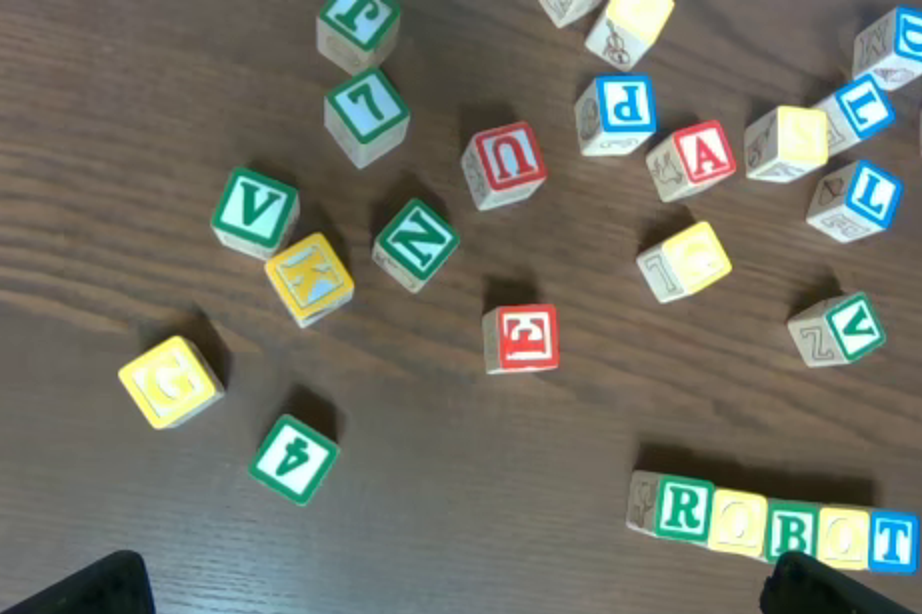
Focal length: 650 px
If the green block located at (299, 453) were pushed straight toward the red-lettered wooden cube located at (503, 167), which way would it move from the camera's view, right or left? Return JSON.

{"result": "right"}

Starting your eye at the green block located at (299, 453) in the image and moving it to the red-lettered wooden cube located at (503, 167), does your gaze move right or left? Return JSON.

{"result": "right"}

